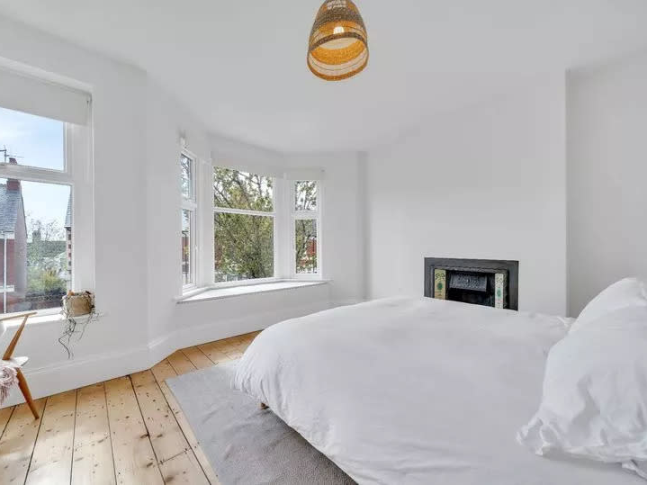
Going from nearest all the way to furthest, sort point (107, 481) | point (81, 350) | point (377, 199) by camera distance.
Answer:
point (107, 481), point (81, 350), point (377, 199)

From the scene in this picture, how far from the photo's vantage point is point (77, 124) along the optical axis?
92.1 inches

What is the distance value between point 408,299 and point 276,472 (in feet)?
5.05

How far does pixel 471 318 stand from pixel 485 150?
2.17 m

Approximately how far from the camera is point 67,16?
1932 mm

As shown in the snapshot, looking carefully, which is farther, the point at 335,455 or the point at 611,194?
the point at 611,194

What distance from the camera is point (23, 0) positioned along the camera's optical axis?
1795 mm

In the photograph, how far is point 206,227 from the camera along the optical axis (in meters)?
3.88

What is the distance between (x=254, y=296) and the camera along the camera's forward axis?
3.81 metres

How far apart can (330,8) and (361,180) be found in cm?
352

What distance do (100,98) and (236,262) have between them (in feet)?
8.17

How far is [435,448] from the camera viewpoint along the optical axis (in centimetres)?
93

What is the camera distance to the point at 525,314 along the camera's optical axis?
2080 mm

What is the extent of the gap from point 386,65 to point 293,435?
2794 mm

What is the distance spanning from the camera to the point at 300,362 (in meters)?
1.43

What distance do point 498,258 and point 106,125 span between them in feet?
12.5

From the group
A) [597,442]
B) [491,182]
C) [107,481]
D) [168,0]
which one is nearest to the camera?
[597,442]

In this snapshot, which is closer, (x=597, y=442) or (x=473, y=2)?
(x=597, y=442)

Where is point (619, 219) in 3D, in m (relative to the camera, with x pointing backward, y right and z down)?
(-2.67, 2.46, -0.19)

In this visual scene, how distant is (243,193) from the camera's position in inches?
174

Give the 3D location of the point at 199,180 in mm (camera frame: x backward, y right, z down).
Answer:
(-3800, -1583, -787)

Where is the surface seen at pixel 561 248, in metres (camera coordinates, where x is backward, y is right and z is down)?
(-2.83, 2.12, 0.06)

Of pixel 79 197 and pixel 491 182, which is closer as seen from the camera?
pixel 79 197
